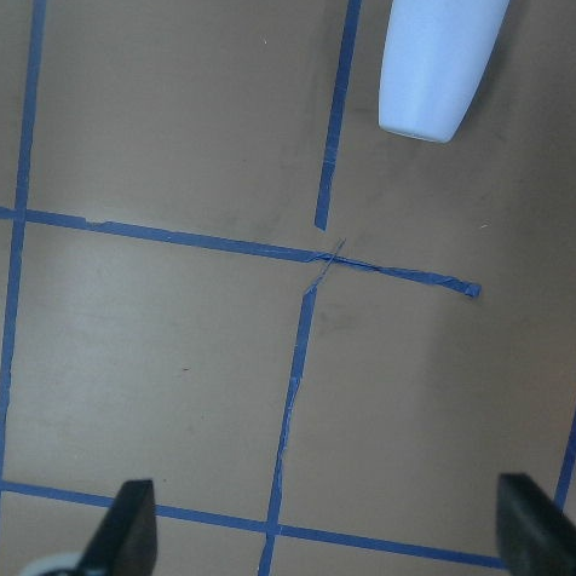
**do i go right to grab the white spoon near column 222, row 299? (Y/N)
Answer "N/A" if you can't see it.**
N/A

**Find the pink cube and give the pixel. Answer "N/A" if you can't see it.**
N/A

